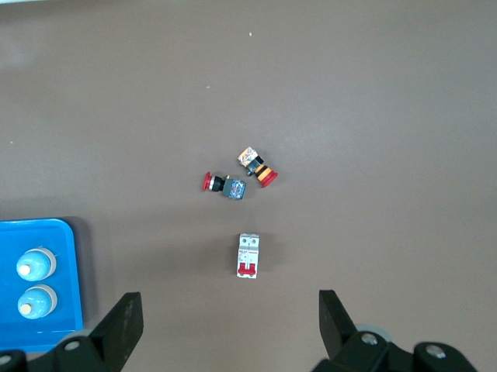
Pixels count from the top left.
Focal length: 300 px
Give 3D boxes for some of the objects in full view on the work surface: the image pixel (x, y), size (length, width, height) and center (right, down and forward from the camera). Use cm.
- white circuit breaker: [248, 259], [7.7, 3.6, 6.6], [0.0, 12.8, 56.2] cm

